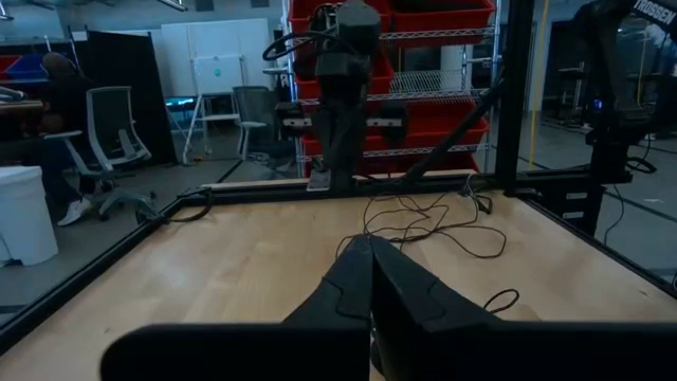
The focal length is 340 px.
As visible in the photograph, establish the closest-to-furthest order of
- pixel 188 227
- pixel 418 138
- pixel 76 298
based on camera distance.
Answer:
pixel 76 298 → pixel 188 227 → pixel 418 138

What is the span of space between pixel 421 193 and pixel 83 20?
5.913m

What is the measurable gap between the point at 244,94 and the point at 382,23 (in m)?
1.911

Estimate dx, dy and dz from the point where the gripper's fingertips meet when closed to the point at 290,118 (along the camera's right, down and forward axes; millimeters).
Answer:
(-82, -127, 383)

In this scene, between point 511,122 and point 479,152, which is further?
point 479,152

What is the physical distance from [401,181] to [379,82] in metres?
1.322

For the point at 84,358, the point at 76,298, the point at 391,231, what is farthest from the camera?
the point at 391,231

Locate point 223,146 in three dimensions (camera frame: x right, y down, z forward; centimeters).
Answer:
(-174.9, -69.8, 511.1)

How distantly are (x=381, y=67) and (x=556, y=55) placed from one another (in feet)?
12.979

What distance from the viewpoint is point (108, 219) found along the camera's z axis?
306.0 cm

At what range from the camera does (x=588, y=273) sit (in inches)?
17.24

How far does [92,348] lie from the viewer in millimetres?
364

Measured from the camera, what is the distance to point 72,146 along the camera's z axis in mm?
2728

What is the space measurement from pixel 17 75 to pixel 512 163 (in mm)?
4924

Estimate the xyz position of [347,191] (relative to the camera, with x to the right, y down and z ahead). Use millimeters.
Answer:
(15, -5, 785)

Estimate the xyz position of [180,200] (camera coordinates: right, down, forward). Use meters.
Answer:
(-0.367, 0.017, 0.780)

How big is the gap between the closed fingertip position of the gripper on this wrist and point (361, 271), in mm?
31

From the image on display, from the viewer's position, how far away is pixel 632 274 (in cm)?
43.1

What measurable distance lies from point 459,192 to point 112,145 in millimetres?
3002

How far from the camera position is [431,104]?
2.142 meters

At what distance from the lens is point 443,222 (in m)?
0.617

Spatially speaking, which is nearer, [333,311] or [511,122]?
[333,311]

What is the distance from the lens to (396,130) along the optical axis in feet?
1.573

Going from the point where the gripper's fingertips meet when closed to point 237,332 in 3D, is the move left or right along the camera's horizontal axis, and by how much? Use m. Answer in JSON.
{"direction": "left", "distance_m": 0.021}

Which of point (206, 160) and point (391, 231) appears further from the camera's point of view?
point (206, 160)

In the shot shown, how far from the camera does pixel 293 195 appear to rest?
784 millimetres

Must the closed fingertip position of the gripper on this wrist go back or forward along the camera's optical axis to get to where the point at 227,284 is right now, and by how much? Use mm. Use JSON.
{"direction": "forward", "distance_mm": 360}
